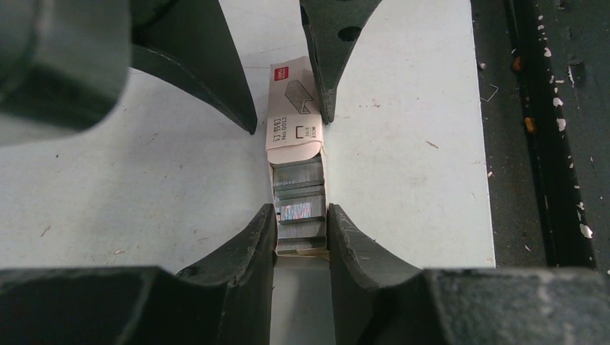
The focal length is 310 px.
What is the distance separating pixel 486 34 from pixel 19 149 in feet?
1.093

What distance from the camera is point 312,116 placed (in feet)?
0.517

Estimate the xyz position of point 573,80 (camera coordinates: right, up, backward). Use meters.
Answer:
(0.139, 0.048, -0.160)

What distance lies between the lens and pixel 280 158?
154 mm

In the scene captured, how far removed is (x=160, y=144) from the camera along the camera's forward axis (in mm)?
195

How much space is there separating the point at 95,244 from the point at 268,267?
0.431 ft

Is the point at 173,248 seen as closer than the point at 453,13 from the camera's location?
Yes

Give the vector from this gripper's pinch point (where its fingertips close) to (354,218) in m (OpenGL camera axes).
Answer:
(0.025, -0.005, -0.003)

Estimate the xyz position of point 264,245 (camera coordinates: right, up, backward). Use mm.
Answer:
(-13, -21, -92)

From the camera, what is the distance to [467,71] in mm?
177

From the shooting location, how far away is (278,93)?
0.551 feet

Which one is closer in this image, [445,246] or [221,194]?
[445,246]

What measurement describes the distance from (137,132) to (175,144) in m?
0.032

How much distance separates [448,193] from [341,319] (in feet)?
0.298

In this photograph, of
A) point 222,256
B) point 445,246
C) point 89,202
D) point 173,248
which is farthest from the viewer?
point 89,202

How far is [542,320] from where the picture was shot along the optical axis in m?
0.030

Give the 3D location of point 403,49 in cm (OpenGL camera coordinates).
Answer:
(6.1, 7.8, -19.2)

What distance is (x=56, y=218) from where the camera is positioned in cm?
18.5

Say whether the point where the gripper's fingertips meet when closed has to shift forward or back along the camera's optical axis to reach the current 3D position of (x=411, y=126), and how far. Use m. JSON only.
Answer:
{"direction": "forward", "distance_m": 0.019}

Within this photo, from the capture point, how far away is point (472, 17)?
19.4 cm

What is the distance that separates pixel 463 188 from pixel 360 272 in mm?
105

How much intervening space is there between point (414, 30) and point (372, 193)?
4.54 inches

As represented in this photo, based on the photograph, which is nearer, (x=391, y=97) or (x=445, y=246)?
(x=445, y=246)

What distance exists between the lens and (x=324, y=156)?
0.157 metres

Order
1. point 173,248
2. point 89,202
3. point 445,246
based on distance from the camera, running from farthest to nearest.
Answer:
point 89,202
point 173,248
point 445,246

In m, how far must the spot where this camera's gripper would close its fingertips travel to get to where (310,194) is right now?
0.009

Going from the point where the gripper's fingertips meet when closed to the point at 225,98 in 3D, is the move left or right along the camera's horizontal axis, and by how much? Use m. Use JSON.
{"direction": "left", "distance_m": 0.036}
